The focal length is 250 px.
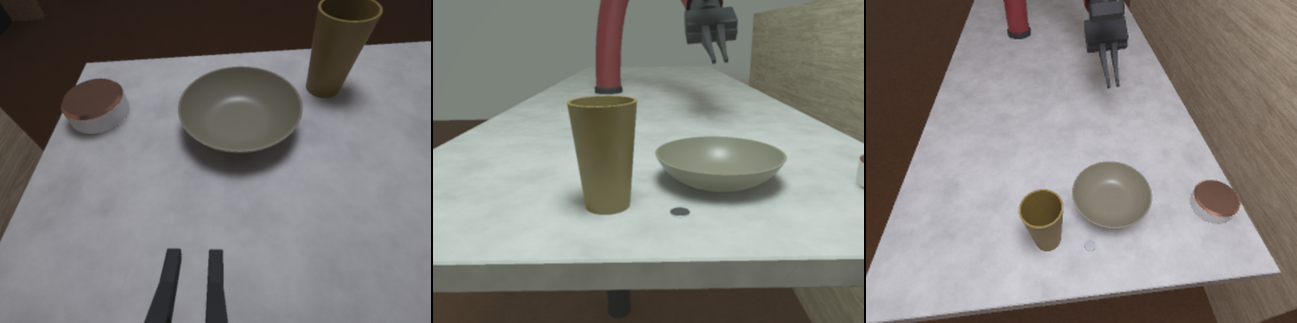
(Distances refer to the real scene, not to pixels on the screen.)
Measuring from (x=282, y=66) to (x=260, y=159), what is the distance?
195 mm

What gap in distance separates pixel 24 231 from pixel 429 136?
1.595 feet

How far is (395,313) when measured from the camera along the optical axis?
21.1cm

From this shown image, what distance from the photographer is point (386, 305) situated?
0.21 m

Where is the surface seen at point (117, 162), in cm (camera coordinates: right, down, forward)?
(-12.4, 0.2, 32.2)

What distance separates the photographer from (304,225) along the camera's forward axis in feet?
0.85

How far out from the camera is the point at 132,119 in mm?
366

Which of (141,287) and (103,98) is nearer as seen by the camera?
(141,287)

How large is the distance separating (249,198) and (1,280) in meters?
0.26

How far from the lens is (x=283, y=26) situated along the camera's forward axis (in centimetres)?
211.3

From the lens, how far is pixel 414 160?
29.6 centimetres

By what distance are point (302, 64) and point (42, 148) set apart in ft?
5.19

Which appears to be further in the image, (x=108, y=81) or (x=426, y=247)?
(x=108, y=81)

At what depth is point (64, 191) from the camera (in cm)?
30.2

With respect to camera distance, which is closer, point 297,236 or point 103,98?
point 297,236

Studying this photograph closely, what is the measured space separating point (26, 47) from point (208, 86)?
2575mm

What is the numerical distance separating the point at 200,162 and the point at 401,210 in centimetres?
22.2

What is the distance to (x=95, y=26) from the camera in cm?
232.9

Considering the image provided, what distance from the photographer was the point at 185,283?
23.5cm

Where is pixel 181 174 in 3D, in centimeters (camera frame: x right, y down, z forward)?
(-4.2, 1.6, 30.6)

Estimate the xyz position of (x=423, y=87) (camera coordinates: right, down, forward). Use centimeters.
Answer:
(30.0, -10.6, 36.7)
